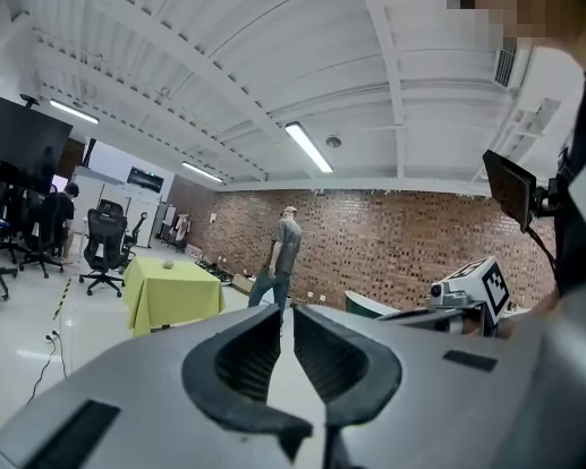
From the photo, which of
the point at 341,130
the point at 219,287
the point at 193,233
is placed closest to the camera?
the point at 219,287

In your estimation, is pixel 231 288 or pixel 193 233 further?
pixel 193 233

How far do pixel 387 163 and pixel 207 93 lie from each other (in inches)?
122.29

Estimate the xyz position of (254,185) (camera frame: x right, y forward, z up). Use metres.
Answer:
(-1.055, 4.483, 1.354)

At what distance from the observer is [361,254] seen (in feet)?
9.23

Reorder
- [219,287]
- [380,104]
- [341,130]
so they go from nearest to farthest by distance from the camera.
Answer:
[219,287] < [380,104] < [341,130]

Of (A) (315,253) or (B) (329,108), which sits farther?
(A) (315,253)

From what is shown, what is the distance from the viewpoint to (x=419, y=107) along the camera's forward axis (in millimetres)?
1392

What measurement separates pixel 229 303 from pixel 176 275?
181.4cm

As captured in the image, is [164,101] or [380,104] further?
[164,101]

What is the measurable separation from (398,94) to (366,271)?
247.2cm

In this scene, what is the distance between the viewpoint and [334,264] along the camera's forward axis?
9.889ft

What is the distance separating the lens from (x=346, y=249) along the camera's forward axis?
116.42 inches

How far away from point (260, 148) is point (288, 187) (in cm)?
109.5

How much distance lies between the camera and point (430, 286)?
7.225ft

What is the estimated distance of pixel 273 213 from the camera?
3.97m

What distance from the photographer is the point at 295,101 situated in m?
1.81

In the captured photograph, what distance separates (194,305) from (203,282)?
0.20 meters

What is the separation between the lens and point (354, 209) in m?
3.01

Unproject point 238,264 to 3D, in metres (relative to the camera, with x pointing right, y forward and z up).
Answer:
(-1.395, 4.252, -0.787)

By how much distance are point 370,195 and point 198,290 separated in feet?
9.67

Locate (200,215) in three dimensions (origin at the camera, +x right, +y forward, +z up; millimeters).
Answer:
(-3413, 5744, 661)

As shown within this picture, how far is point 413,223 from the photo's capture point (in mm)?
2466
